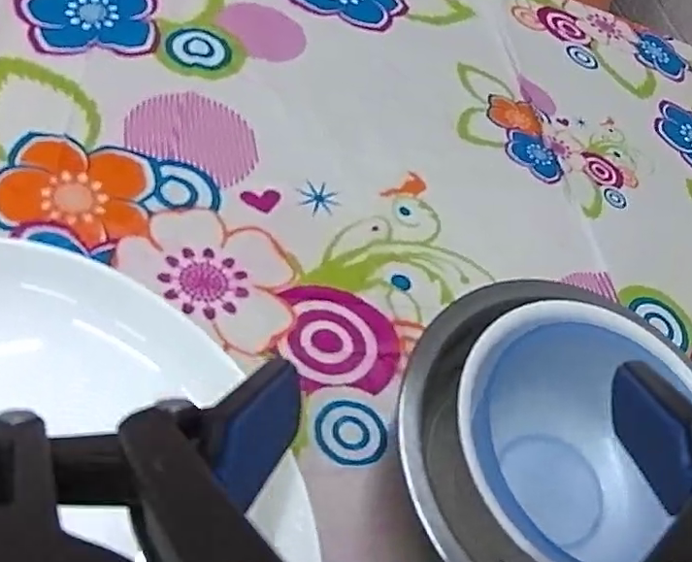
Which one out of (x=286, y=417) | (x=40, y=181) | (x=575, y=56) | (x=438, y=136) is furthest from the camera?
(x=575, y=56)

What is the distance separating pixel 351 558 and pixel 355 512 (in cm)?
1.7

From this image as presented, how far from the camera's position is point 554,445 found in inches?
11.00

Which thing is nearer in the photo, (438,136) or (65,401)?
(65,401)

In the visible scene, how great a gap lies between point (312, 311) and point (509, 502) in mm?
115

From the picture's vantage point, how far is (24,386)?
0.210m

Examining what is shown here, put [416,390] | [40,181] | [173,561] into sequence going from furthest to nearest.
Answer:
[40,181] → [416,390] → [173,561]

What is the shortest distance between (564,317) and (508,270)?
80mm

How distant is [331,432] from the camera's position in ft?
0.850

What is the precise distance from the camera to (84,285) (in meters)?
0.208

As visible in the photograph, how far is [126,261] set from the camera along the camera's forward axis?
272 millimetres

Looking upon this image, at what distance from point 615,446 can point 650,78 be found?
13.99 inches

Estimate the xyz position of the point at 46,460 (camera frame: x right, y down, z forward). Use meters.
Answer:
(-0.040, 0.024, 0.088)

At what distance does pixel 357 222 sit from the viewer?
0.325m

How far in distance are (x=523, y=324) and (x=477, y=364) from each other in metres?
0.028

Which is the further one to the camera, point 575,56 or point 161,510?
point 575,56

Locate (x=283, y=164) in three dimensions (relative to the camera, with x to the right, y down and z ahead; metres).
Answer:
(-0.029, -0.053, 0.331)

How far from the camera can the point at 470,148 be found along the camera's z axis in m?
0.386

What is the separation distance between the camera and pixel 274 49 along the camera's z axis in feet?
1.245

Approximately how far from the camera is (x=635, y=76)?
0.517 meters

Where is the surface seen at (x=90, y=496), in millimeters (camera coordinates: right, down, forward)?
(-38, 32, 98)

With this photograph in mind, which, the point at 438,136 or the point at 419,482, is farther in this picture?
the point at 438,136

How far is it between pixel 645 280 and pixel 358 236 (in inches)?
6.50
